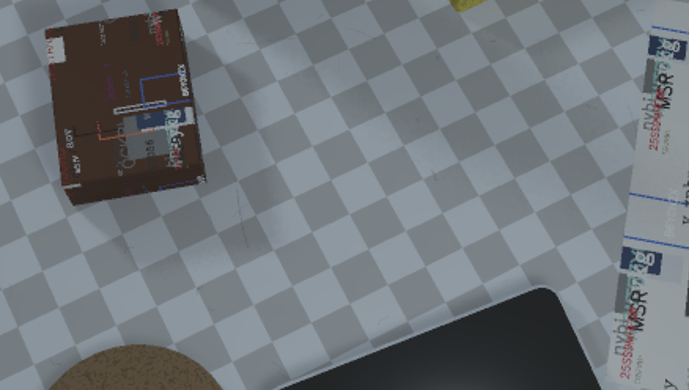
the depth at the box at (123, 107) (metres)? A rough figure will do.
0.62
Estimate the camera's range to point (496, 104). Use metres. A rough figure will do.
0.64
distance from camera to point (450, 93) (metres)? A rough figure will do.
0.65
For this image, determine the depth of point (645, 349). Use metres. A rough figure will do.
0.59
